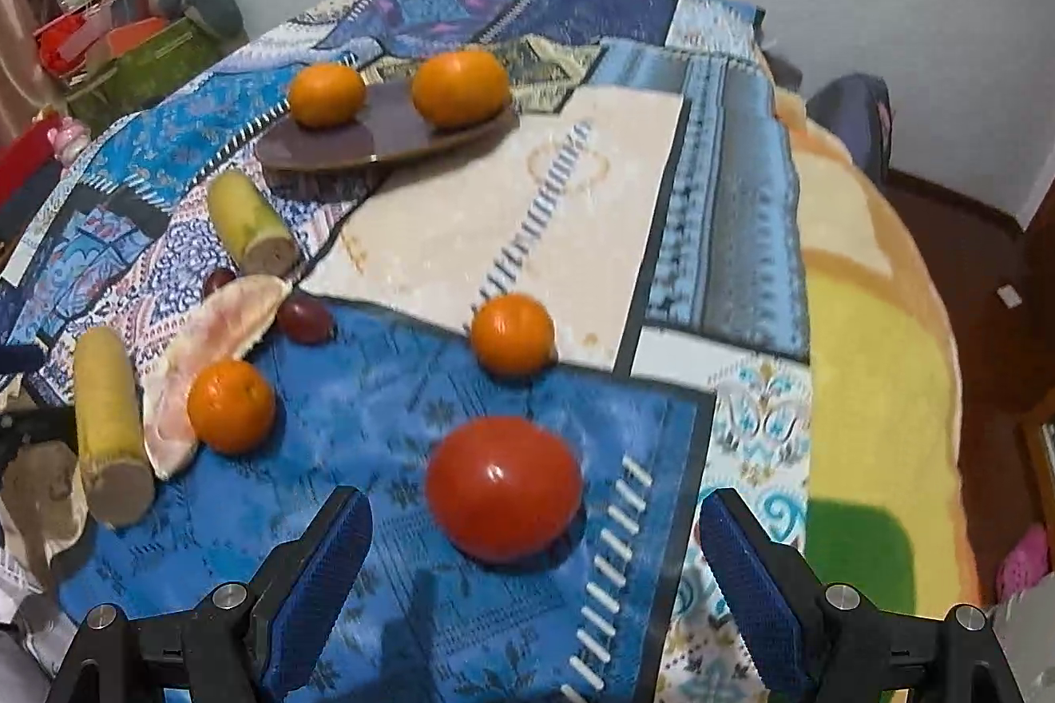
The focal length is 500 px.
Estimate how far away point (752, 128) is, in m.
0.315
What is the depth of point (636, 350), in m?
0.209
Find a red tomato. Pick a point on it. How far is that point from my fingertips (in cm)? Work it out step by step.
Where the fingertips would meet: at (537, 506), depth ≈ 12.9 cm
Red tomato: at (505, 481), depth ≈ 14.0 cm
Ahead = object depth − fingertip depth = 14.0 − 12.9 = 1.1 cm
Right of the fingertips ≈ -0.9 cm
Down from the fingertips ≈ -0.5 cm
Total distance = √(ahead² + right² + down²) = √(1.1² + (-0.9)² + (-0.5)²) = 1.5 cm
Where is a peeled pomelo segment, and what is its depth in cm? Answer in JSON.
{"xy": [238, 315], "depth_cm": 20.0}
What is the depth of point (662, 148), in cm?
29.9
